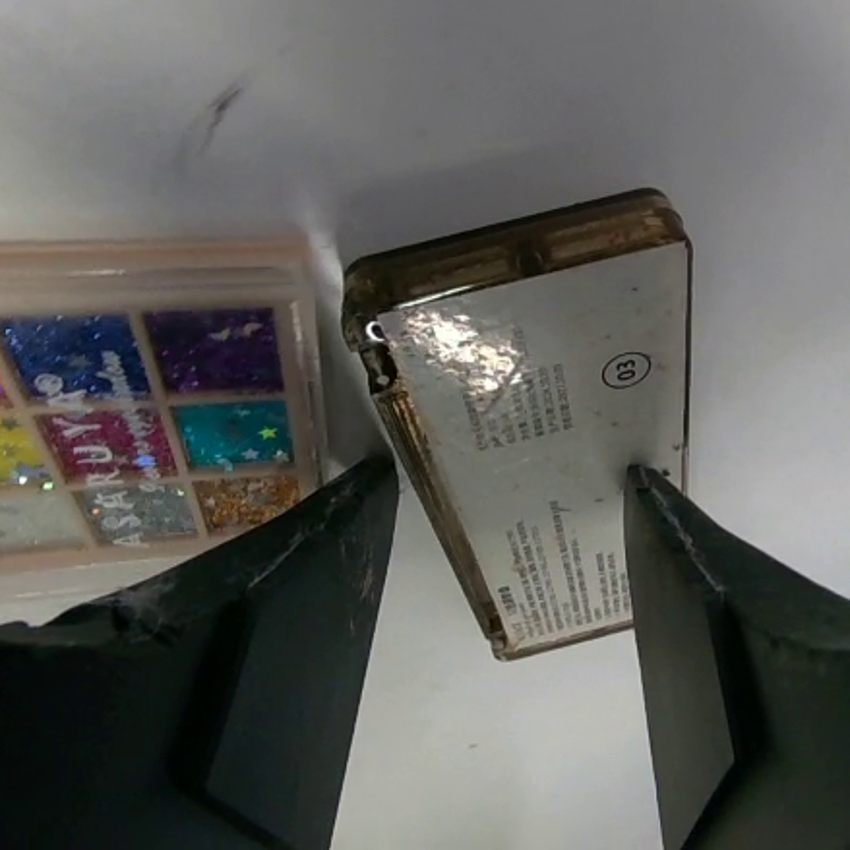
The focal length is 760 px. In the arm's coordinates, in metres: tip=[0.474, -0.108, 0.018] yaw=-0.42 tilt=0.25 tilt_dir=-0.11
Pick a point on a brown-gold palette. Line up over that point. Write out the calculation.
Brown-gold palette: pixel (543, 407)
Going straight down, the gripper lands at: (501, 477)
Offset right in the image ≈ 0.006 m
Offset up in the image ≈ 0.028 m
Image right, in the arm's axes = (cos(yaw), sin(yaw)) = (cos(-0.42), sin(-0.42)) = (0.913, -0.408)
Image up, in the arm's axes = (-sin(yaw), cos(yaw)) = (0.408, 0.913)
Move = offset right × image right + offset up × image up = 0.006 × (0.913, -0.408) + 0.028 × (0.408, 0.913) = (0.017, 0.023) m
Target = tip + move = (0.474, -0.108) + (0.017, 0.023) = (0.491, -0.085) m
Length of the move = √(0.017² + 0.023²) = 0.029 m
Lined up before the move (within 0.02 m)? 0.029 ≥ 0.02, so no
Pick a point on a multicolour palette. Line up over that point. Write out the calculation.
Multicolour palette: pixel (97, 415)
Going straight down, the gripper lands at: (501, 477)
Offset right in the image ≈ -0.063 m
Offset up in the image ≈ 0.032 m
Image right, in the arm's axes = (cos(yaw), sin(yaw)) = (cos(-0.42), sin(-0.42)) = (0.913, -0.408)
Image up, in the arm's axes = (-sin(yaw), cos(yaw)) = (0.408, 0.913)
Move = offset right × image right + offset up × image up = -0.063 × (0.913, -0.408) + 0.032 × (0.408, 0.913) = (-0.044, 0.055) m
Target = tip + move = (0.474, -0.108) + (-0.044, 0.055) = (0.430, -0.053) m
Length of the move = √((-0.044)² + 0.055²) = 0.070 m
Lined up before the move (within 0.02 m)? 0.070 ≥ 0.02, so no
